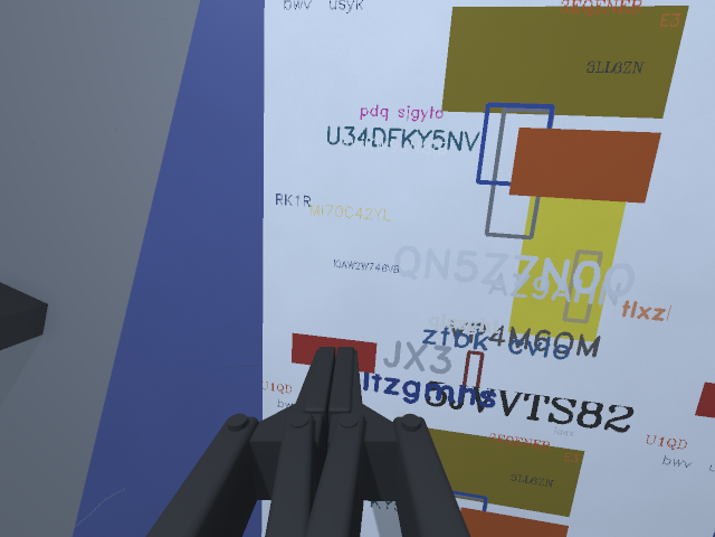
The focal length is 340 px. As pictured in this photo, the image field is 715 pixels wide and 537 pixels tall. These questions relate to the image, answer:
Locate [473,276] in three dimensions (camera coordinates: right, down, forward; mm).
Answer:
(49, 4, 144)

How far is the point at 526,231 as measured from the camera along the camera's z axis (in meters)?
0.137

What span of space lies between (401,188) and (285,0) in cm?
8.5

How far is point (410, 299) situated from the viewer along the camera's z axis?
15.0 cm

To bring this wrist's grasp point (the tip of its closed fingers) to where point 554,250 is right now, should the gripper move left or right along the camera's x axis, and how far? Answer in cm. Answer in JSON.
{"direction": "right", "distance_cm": 8.7}

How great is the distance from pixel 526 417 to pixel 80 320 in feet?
4.776

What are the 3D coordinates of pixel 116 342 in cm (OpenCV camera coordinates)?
(-82.7, 25.5, 117.5)

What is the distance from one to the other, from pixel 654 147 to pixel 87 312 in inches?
58.18

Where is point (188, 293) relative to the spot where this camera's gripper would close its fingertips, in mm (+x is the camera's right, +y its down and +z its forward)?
(-74, -25, 41)

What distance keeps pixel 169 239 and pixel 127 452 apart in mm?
126

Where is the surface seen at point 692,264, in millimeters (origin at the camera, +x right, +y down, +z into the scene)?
(129, -2, 131)

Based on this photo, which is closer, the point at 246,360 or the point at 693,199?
the point at 693,199

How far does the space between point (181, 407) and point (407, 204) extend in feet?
0.509

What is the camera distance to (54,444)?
131.0 cm

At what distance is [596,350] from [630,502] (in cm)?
7.6

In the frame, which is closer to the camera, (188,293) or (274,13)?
(274,13)

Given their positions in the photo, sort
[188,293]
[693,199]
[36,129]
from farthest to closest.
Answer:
[36,129] → [188,293] → [693,199]

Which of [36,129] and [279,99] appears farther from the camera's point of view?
[36,129]

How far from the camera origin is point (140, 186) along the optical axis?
1.047 meters

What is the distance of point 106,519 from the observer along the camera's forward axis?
20.3 centimetres

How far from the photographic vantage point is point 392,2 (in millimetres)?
128

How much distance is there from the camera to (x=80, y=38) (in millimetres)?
982

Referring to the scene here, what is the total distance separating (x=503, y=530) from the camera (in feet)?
0.545

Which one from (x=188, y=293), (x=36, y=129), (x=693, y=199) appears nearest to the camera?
(x=693, y=199)

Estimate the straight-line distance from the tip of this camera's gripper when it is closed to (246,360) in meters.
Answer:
0.065

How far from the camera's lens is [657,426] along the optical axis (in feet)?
0.478
